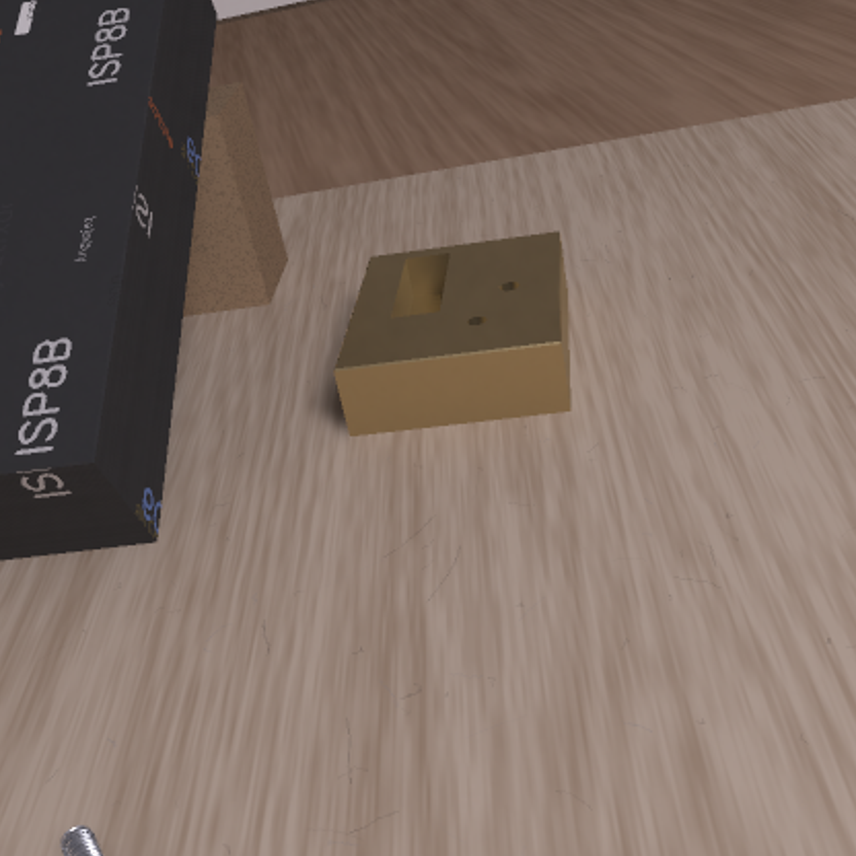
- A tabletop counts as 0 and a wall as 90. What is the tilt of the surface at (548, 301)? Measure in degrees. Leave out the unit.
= 1
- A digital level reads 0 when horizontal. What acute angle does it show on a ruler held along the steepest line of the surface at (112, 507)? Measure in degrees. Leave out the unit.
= 65
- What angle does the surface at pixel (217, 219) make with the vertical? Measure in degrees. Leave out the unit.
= 0
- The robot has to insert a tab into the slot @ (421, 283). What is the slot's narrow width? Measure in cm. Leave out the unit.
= 1.4
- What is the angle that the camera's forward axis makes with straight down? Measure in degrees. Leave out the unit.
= 61
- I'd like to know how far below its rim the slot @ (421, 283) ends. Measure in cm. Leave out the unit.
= 1.3
